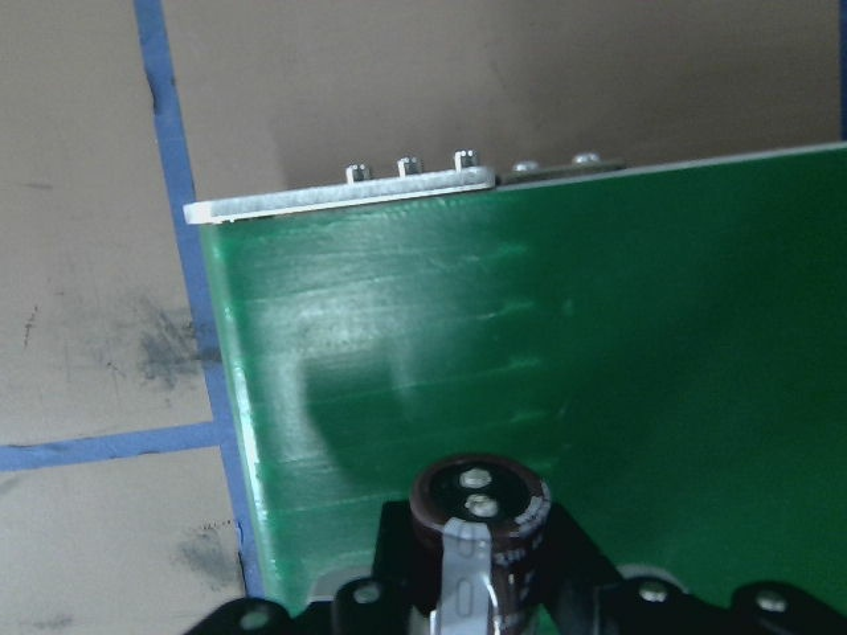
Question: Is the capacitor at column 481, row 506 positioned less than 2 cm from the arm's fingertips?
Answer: No.

